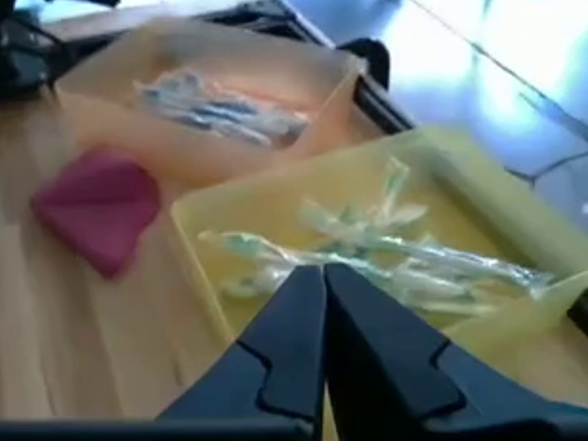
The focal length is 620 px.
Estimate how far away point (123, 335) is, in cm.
44.4
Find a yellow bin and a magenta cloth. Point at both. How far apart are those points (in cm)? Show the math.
Yellow bin: at (491, 218), depth ≈ 50.7 cm
Magenta cloth: at (96, 205), depth ≈ 53.9 cm
Difference in the image plane ≈ 33.4 cm
Depth difference = 53.9 - 50.7 = 3.2 cm
Straight-line distance = √(difference in the image plane² + depth difference²) = √(33.4² + 3.2²) = 33.6 cm
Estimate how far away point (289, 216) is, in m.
0.502
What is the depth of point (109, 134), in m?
0.592
